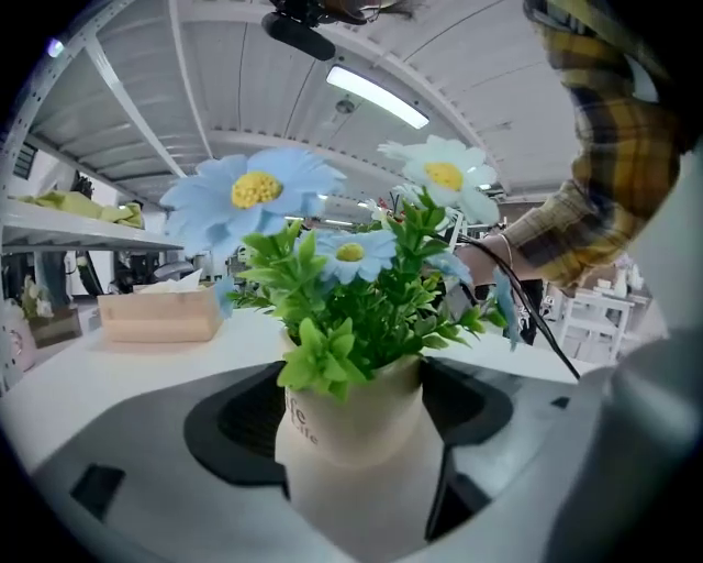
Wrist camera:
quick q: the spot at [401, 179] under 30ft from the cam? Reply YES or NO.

YES

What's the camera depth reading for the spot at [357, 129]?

~6.6ft

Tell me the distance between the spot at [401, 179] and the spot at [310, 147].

~7.2ft

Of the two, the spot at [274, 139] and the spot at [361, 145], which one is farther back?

the spot at [361, 145]

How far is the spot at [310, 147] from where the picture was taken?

~7.8ft

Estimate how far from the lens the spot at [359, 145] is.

~8.0ft

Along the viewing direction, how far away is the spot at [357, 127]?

~6.5ft

